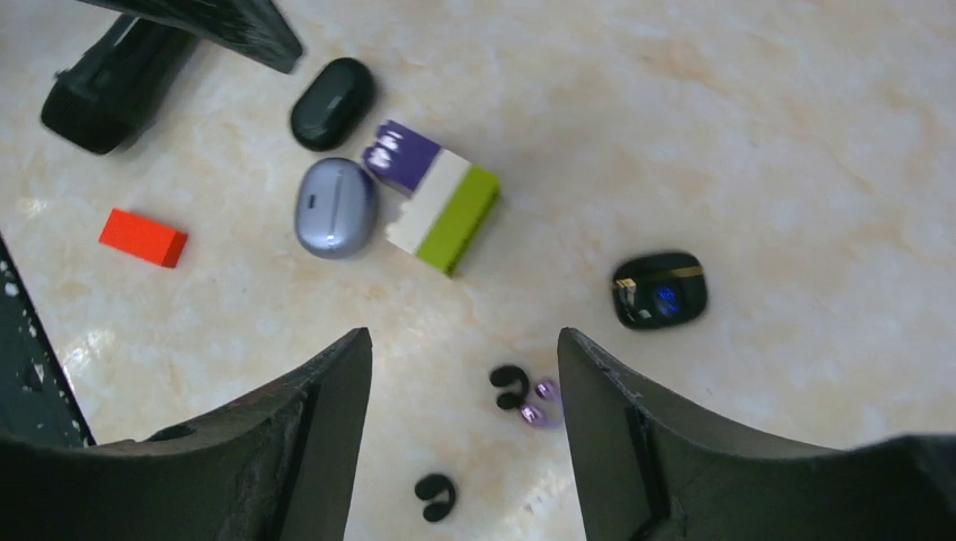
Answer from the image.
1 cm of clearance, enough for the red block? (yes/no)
no
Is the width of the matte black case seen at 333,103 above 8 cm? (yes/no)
no
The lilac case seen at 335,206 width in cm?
Best guess: 4.8 cm.
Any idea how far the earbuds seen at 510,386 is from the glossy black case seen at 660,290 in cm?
Roughly 10.4 cm.
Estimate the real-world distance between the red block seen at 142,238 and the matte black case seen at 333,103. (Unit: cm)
Somewhere around 15.6 cm.
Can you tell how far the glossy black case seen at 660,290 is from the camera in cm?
I'd estimate 27.4 cm.
